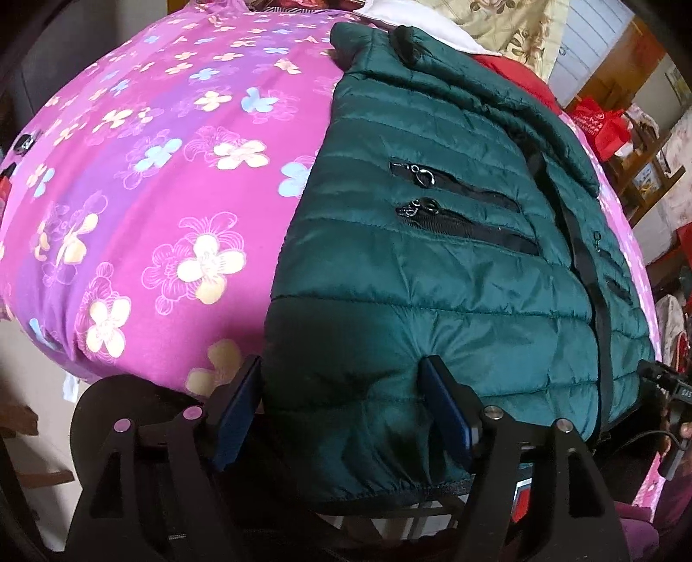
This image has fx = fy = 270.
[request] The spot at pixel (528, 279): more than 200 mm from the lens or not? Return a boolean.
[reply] false
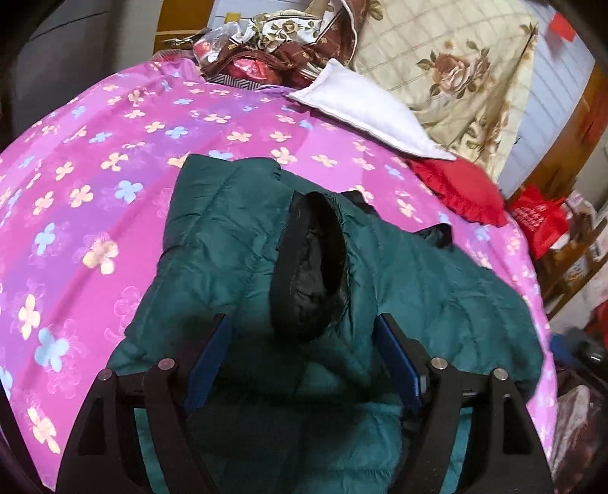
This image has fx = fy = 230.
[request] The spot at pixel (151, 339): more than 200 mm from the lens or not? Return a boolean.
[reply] false
